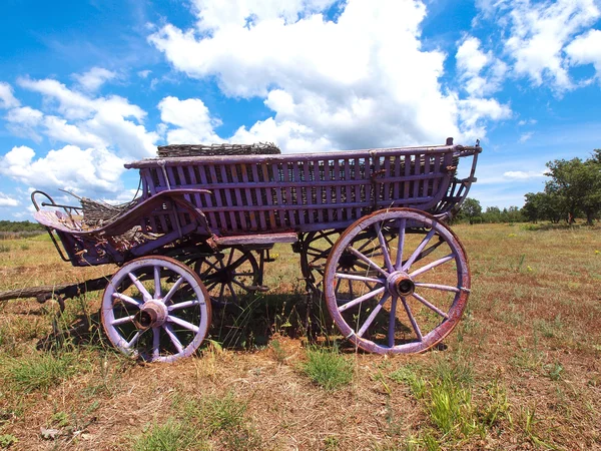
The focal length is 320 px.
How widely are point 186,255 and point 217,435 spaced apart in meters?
2.02

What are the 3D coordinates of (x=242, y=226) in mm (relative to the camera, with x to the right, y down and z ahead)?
(-632, 5, 3479)

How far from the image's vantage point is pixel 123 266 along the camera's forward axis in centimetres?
328

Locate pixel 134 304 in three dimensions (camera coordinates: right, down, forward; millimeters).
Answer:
(-1728, 820, 3305)

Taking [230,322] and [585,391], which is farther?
[230,322]

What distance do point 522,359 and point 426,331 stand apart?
41.0 inches

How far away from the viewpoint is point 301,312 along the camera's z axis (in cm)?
484

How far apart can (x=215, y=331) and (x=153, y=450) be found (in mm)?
2184

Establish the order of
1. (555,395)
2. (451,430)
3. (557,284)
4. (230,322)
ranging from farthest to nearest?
(557,284) → (230,322) → (555,395) → (451,430)

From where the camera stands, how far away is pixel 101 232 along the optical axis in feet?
10.7

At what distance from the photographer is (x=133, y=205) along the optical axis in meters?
3.49

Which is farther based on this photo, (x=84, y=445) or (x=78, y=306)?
(x=78, y=306)

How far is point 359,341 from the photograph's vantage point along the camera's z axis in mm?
3309

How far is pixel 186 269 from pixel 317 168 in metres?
1.68

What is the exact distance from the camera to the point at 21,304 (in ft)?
17.5

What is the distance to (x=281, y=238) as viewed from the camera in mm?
3324

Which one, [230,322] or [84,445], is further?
[230,322]

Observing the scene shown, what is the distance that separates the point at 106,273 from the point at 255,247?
284 inches

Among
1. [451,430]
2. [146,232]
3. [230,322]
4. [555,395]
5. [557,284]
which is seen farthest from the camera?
[557,284]

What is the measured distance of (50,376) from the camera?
286 centimetres

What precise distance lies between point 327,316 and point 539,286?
4476mm

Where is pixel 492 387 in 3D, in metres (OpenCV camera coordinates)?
(1.57, 1.33, 2.60)

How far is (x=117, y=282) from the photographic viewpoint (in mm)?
3303
